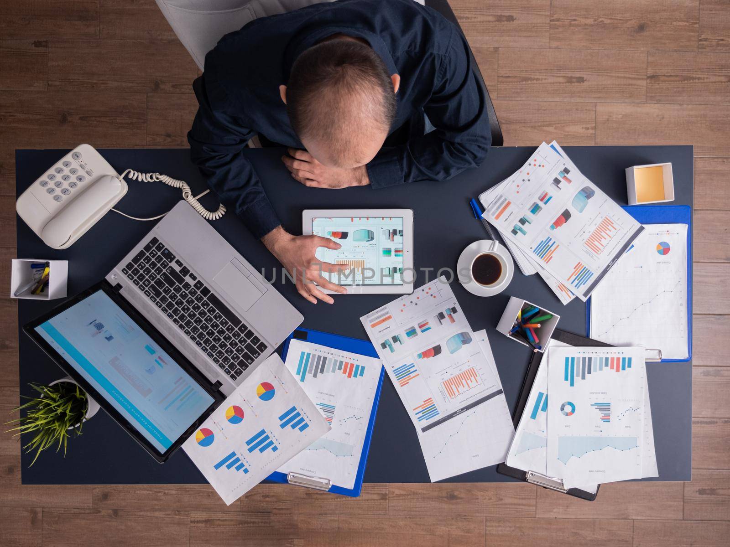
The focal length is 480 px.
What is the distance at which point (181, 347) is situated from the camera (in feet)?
3.90

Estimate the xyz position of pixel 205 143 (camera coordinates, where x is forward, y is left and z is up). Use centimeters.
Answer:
(111, 37, 30)

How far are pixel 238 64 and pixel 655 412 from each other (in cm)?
128

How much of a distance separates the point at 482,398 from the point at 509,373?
92mm

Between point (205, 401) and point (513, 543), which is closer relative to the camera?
point (205, 401)

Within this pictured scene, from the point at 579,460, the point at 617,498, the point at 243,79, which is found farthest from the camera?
the point at 617,498

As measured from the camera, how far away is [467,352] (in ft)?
3.94

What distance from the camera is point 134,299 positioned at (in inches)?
46.9

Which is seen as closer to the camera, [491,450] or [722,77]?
[491,450]

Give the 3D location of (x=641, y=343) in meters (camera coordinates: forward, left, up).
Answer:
(1.20, -0.69, -0.18)

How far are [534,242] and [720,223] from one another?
122cm

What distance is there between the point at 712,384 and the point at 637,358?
1.02 m

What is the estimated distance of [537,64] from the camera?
1.93m

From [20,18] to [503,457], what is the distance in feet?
7.84

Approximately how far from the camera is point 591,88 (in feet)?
6.32

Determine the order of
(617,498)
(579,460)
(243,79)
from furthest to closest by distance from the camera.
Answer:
(617,498) → (579,460) → (243,79)

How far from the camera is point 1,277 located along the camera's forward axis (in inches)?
74.9

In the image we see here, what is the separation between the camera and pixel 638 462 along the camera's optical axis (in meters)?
1.19

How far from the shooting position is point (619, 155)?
1.20 m

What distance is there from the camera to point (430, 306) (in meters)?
1.20

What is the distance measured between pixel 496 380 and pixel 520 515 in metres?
1.04

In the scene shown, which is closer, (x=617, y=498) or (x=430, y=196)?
(x=430, y=196)

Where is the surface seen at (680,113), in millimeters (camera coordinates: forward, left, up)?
(1924, -1263, 643)
